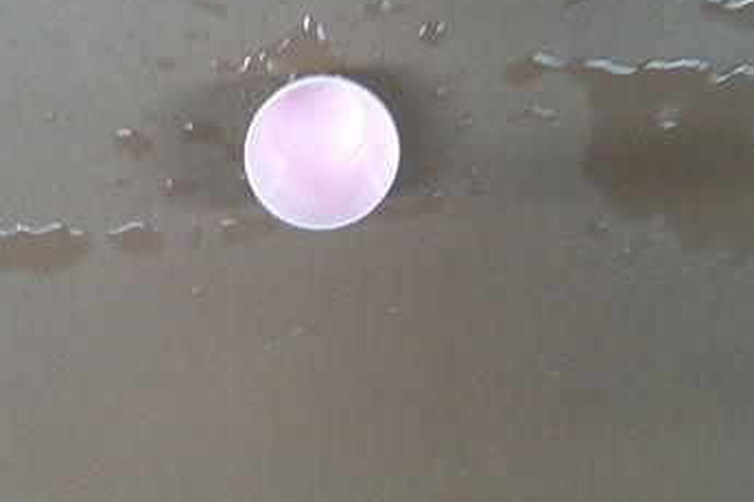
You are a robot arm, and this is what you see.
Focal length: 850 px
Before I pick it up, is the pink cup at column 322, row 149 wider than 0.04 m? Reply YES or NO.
YES
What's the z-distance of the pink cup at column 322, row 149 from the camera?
43.4 cm
